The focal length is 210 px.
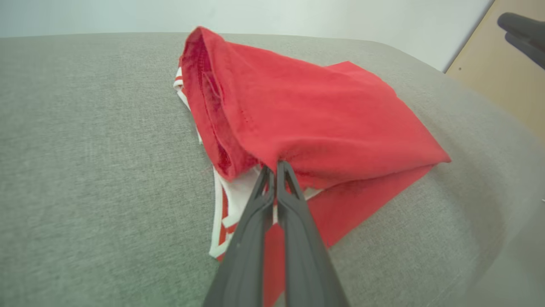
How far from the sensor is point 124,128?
150 mm

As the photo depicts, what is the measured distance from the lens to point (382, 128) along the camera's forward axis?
0.187 metres

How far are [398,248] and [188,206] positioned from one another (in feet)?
0.472

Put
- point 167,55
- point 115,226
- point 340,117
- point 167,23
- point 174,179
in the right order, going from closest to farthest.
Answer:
point 115,226 → point 174,179 → point 340,117 → point 167,55 → point 167,23

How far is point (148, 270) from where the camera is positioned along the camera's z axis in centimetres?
10.5

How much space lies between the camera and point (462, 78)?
2.900ft

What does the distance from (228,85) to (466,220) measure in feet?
0.736

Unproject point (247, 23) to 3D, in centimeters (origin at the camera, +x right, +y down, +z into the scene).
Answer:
(-6.7, -36.9, 53.7)

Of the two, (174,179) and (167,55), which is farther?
(167,55)

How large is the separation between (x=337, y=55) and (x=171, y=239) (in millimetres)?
381

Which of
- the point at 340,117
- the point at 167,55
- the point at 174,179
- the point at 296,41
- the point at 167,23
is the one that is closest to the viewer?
the point at 174,179

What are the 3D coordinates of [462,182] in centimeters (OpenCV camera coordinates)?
(19.1, 2.0, 20.1)

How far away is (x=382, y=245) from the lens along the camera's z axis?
0.140 m

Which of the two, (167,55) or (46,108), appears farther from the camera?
(167,55)

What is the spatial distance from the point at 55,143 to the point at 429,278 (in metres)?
0.263

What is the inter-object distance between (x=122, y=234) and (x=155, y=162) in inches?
1.94

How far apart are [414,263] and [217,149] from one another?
0.154m

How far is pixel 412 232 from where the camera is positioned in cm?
15.2

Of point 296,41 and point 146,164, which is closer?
point 146,164

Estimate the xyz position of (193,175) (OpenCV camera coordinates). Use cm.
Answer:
(-5.4, 0.9, 14.2)

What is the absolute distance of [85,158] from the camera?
0.130 meters

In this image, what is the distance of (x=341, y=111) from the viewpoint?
183 millimetres

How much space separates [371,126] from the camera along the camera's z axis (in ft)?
0.598
